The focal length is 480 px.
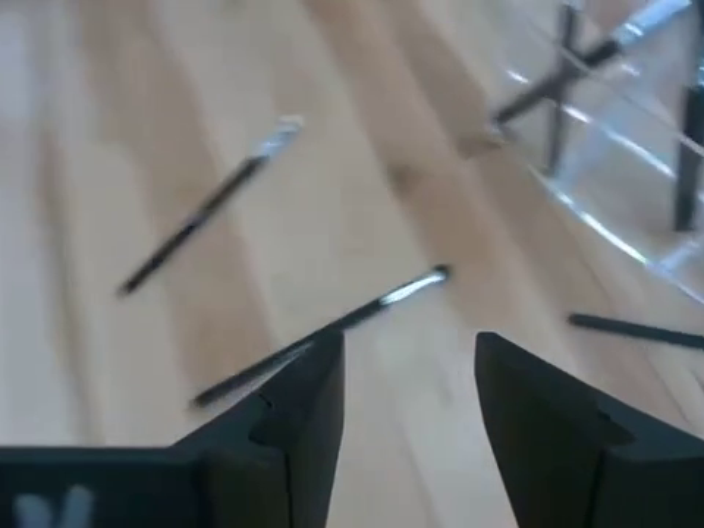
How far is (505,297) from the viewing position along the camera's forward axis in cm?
23.8

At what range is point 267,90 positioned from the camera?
0.305 meters

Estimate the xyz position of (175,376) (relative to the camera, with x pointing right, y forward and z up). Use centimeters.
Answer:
(-8.6, 23.3, -5.5)

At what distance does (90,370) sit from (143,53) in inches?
8.47

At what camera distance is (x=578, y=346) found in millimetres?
225

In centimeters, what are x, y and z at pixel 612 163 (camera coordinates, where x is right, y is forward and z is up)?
(14.8, 26.6, 5.7)

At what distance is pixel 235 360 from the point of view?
9.24 inches

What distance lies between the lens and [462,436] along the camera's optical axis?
0.213m

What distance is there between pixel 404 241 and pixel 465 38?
15.6 cm

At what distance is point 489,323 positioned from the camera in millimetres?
233

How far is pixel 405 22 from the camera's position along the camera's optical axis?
0.322m

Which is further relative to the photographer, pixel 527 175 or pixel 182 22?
pixel 182 22

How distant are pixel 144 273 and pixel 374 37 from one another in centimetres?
21.1

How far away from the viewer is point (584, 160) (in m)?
0.268

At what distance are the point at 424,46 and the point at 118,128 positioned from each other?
20.3 cm

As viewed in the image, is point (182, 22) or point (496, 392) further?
point (182, 22)

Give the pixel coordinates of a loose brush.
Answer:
[320, 336]

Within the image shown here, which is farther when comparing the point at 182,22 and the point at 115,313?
the point at 182,22
